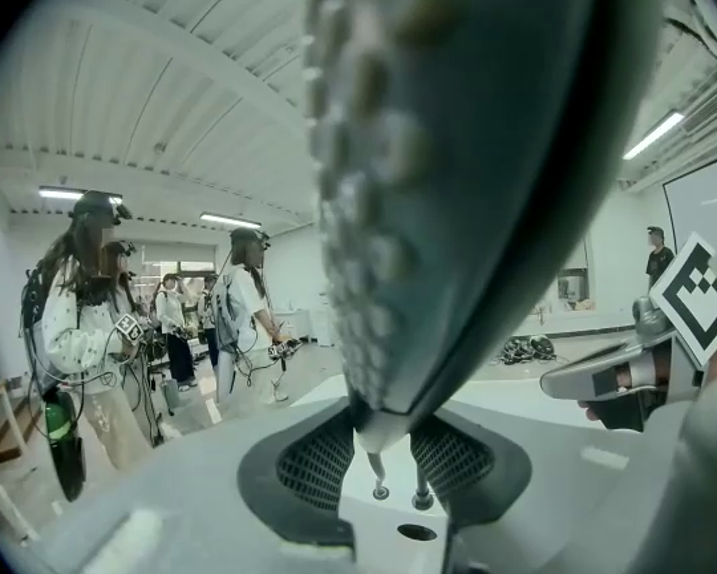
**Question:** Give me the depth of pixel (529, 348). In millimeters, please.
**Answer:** 1991 millimeters

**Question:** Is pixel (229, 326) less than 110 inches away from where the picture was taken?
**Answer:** yes

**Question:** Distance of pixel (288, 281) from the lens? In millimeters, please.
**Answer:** 4522 millimeters

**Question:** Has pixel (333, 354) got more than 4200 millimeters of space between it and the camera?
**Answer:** no

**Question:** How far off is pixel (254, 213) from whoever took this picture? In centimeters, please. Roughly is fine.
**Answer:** 334 centimeters

